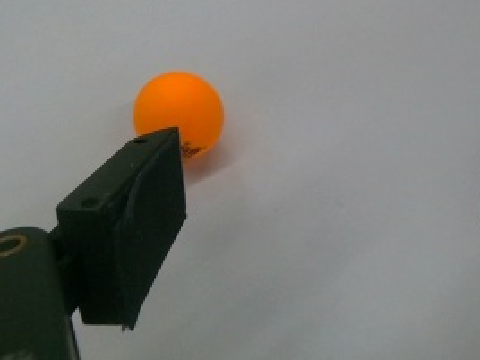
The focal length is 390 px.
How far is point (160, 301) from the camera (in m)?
0.151
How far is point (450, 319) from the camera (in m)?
0.162
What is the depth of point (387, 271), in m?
0.171
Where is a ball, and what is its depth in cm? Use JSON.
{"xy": [178, 113], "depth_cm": 16.4}
